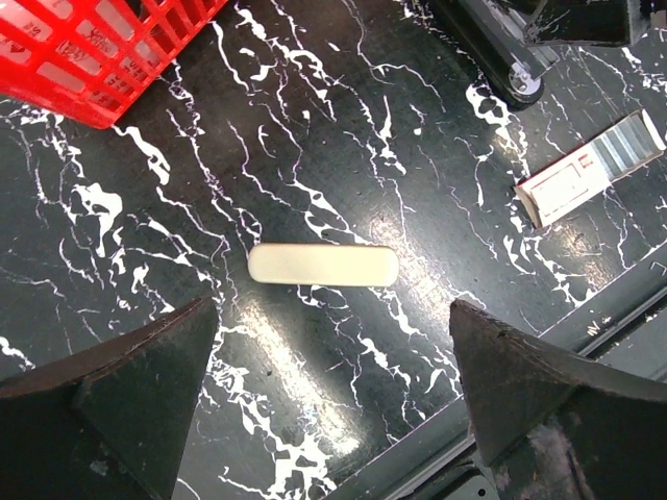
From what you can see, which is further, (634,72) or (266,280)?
(634,72)

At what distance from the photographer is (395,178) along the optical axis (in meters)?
0.33

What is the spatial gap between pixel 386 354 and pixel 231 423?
0.437 ft

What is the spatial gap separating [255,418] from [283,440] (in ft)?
0.09

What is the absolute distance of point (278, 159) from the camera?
32.2 cm

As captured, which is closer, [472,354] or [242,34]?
[472,354]

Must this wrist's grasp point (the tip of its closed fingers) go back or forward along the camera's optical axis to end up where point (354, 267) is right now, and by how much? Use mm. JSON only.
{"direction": "forward", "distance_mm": 123}

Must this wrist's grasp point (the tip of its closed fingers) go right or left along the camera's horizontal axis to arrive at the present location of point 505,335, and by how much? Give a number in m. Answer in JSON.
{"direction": "right", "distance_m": 0.046}

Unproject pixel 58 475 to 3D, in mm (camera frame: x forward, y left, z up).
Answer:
(68, 46, -37)

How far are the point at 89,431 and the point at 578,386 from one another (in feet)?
0.29

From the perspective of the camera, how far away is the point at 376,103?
32.7 cm

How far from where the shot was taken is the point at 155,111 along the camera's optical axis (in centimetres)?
31.6

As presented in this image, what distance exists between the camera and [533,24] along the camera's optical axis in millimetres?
264

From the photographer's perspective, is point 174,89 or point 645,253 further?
point 645,253

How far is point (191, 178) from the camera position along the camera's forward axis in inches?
12.49

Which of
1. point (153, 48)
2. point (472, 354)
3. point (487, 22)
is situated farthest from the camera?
point (487, 22)

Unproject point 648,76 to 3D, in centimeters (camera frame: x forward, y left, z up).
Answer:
(34.1, -26.6, 15.1)

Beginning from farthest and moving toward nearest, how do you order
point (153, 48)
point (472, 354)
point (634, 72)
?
1. point (634, 72)
2. point (153, 48)
3. point (472, 354)

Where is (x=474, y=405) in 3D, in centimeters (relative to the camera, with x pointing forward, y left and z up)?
(12.1, -4.2, -4.6)

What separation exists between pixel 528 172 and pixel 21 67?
34.3 centimetres

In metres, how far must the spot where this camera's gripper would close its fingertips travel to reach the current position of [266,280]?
0.14

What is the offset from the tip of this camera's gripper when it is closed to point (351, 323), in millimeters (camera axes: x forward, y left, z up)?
(175, -15, -36)

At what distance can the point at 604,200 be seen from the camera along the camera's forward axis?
33.8 cm

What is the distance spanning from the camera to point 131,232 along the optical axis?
31.4 centimetres

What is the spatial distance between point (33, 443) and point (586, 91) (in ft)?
1.35

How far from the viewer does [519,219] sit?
33.4cm

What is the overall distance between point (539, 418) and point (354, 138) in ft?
0.90
